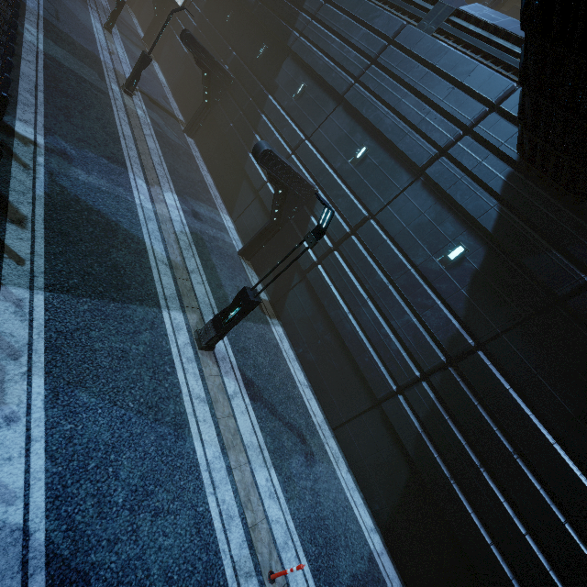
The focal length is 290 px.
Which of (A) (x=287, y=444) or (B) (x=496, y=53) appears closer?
(A) (x=287, y=444)

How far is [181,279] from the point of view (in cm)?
1031

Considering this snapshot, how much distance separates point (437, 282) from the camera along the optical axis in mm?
9930

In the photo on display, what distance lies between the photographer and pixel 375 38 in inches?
514

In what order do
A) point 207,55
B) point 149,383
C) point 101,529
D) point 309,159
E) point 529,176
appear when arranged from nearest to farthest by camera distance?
point 101,529 < point 149,383 < point 529,176 < point 309,159 < point 207,55

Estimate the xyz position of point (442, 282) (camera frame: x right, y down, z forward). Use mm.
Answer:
(4999, -385, 9844)

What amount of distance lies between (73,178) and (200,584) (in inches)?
450

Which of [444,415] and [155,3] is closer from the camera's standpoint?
[444,415]

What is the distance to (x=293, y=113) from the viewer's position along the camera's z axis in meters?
15.6

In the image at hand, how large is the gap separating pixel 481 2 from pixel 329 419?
3021 cm

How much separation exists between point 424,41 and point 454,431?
14.4 m

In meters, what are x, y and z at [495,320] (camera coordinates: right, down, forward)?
(6.06, 0.81, 8.79)

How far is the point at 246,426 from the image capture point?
834cm

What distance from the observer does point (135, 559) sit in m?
4.90

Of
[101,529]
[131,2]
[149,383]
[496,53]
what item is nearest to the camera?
[101,529]

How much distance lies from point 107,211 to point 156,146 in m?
8.11

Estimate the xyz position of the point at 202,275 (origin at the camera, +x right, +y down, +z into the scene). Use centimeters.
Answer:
(-355, -70, 1141)

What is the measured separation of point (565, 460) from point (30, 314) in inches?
504

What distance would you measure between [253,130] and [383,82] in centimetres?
778

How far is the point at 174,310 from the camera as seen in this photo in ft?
30.1

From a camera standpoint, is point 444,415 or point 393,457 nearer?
point 444,415

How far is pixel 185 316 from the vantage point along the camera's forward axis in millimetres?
9375

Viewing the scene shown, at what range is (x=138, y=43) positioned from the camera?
27203mm
